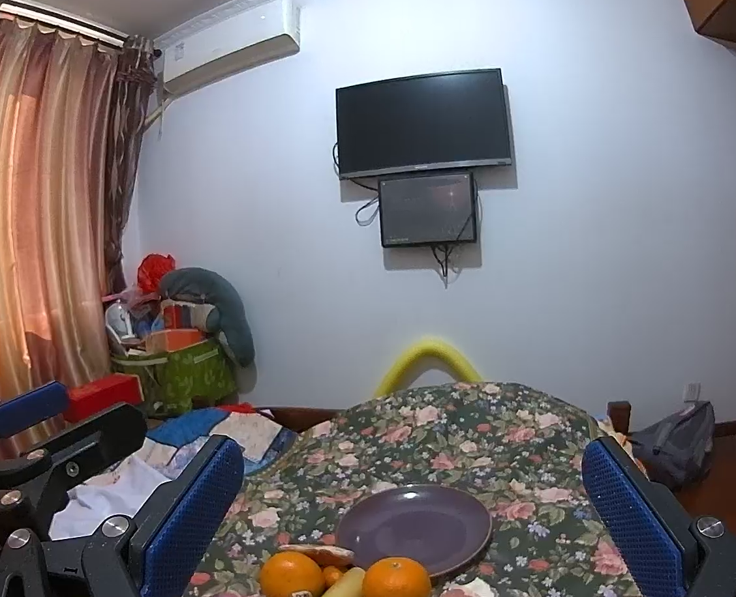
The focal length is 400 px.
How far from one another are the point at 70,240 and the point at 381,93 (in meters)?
1.619

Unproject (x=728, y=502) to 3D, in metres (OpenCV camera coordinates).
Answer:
(1.361, 0.761, 0.919)

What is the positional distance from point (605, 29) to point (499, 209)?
1074 mm

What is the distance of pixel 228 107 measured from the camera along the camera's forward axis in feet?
6.243

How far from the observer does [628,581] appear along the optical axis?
287 millimetres

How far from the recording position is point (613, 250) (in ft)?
4.751

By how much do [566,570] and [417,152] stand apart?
1.537 meters

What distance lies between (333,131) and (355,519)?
1.664 meters

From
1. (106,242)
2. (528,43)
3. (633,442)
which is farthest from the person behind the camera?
(106,242)

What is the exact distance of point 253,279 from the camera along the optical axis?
1938mm

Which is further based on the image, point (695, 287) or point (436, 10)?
point (436, 10)

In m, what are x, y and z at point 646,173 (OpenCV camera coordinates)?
(1.160, -0.564, 1.361)

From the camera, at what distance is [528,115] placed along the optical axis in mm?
1491

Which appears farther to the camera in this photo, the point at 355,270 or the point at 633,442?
the point at 355,270

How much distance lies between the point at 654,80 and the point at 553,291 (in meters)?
1.136

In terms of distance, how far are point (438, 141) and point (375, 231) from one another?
47.3 centimetres

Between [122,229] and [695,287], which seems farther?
[122,229]

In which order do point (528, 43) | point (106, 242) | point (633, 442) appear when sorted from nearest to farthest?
1. point (633, 442)
2. point (528, 43)
3. point (106, 242)

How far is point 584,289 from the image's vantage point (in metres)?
1.504

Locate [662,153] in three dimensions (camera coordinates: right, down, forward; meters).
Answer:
(1.245, -0.667, 1.323)

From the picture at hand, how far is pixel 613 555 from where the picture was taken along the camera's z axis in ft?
1.099

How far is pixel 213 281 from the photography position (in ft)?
6.044

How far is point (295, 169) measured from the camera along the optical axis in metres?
1.821
